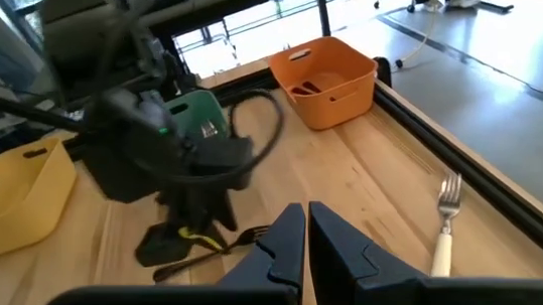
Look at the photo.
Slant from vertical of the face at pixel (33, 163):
21°
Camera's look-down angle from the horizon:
38°
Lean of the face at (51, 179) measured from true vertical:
8°
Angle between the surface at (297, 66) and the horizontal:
81°
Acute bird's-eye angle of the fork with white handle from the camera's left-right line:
66°
